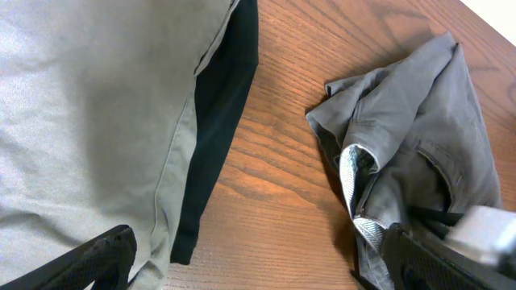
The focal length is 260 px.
> How far off are the gripper fingertips from the grey fabric at (101, 64)?
About 15.4 cm
> How far off are the gripper fingertips from the grey cloth at (398, 127)?
About 19.5 cm
> How far off are the gripper fingertips from the navy garment at (224, 80)?
About 15.6 cm
